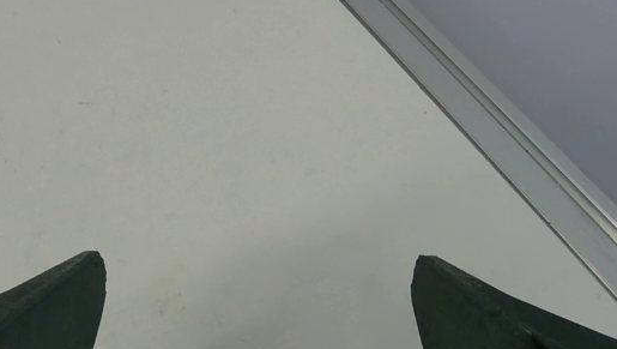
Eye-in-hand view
Say the depth of the point at (x=527, y=288).
~0.247 m
What's the camera depth reading for the point at (x=555, y=248)?
~0.260 m
For this image, is the point at (x=115, y=223) less than 0.15 m away from the camera?
Nope
For the point at (x=608, y=332) and the point at (x=446, y=286), how much farther from the camera is the first?
~0.111 m
Check if the point at (x=590, y=0) is closer to camera than the point at (x=369, y=14).
Yep
The point at (x=590, y=0) and the point at (x=608, y=332): distance?
~0.171 m
